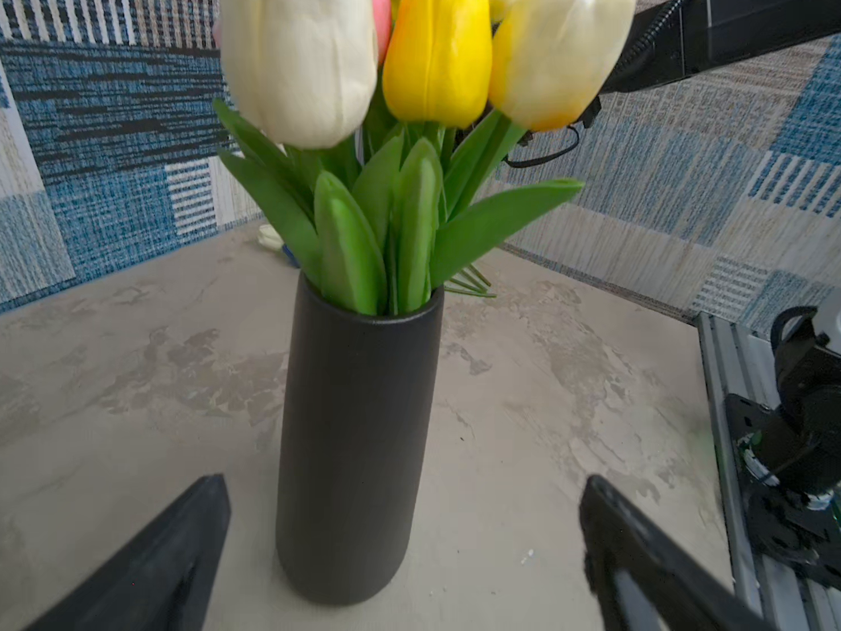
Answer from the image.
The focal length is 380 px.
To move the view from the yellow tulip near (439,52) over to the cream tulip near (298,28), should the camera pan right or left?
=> left
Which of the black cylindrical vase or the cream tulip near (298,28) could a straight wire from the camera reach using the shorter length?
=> the cream tulip
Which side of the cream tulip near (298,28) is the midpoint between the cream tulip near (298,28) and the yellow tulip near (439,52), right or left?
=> right
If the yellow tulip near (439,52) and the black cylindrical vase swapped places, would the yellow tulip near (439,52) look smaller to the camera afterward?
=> yes
